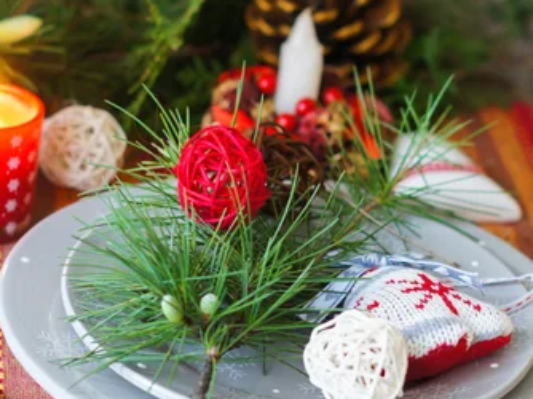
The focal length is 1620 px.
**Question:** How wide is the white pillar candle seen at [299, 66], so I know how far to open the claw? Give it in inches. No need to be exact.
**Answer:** 1 inch

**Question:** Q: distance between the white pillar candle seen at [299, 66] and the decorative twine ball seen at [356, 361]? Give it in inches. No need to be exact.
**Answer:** 13 inches

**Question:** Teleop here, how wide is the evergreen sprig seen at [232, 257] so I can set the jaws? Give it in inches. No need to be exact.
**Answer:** 5 inches

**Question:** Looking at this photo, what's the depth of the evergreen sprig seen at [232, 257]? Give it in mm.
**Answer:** 728 millimetres

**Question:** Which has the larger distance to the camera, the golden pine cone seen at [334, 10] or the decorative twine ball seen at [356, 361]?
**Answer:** the golden pine cone

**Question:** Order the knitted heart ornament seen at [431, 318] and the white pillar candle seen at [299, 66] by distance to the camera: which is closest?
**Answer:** the knitted heart ornament

